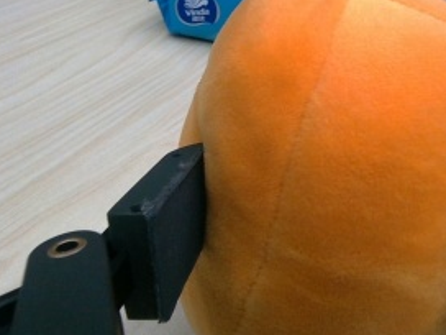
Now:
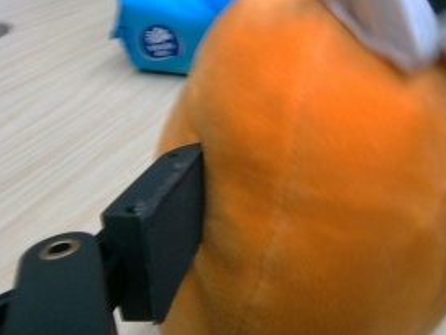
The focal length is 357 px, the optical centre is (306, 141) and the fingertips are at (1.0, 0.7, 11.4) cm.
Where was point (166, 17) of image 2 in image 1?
out of view
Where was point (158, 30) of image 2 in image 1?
out of view
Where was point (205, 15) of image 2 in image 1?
out of view
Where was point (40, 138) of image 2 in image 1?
[79, 91]
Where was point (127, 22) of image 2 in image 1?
out of view
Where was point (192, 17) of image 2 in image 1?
out of view
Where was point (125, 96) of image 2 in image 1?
[160, 57]
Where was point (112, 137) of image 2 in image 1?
[148, 95]
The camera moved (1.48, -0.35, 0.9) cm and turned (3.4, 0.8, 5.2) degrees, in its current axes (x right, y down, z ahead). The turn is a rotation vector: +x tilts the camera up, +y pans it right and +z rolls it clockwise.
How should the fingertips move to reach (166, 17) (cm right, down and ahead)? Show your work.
In image 1: out of view, so can't triangulate
Estimated depth ≈ 26.3 cm
Right of the camera = (x - centre x) · depth / focal length = (166 - 306) · 26.3 / 357 = -10.3 cm
Down from the camera = (y - centre y) · depth / focal length = (17 - 141) · 26.3 / 357 = -9.1 cm
Offset = (right, down, depth) - fingertips = (-10.3, -9.1, 26.3) - (1.0, 0.7, 11.4) = (-11.3, -9.8, 14.9) cm
Between the fingers? no
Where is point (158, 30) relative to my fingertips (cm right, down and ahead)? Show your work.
In image 1: out of view, so can't triangulate
Estimated depth ≈ 26.8 cm
Right of the camera = (x - centre x) · depth / focal length = (158 - 306) · 26.8 / 357 = -11.1 cm
Down from the camera = (y - centre y) · depth / focal length = (30 - 141) · 26.8 / 357 = -8.3 cm
Offset = (right, down, depth) - fingertips = (-11.1, -8.3, 26.8) - (1.0, 0.7, 11.4) = (-12.1, -9.0, 15.4) cm
Between the fingers? no
